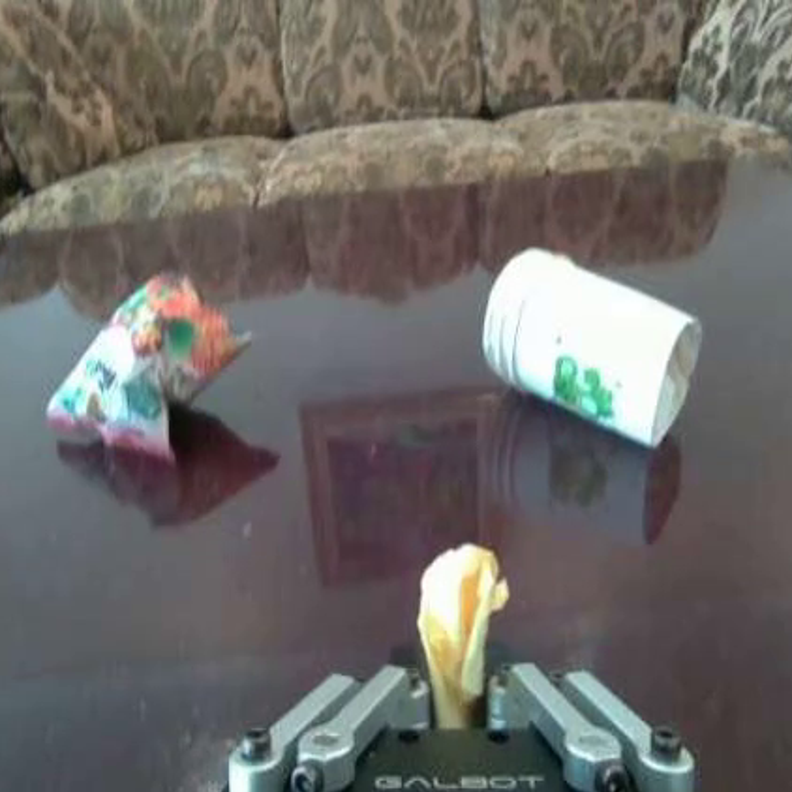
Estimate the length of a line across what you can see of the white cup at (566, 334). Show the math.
Physical span ≈ 12.2 cm
Edges: (491, 299), (687, 390)
Span in the image = √((687 − 491)² + (390 − 299)²) = 216 px
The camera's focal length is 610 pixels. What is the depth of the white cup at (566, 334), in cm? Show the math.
Depth = focal length × physical span / span in the image = 610 × 12.2 / 216 = 34.5 cm
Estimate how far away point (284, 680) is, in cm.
25.3
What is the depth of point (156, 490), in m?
0.360
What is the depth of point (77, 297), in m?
0.616
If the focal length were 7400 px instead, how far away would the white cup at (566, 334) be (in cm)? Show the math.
Depth = focal length × physical span / span in the image = 7400 × 12.2 / 216 = 418.0 cm
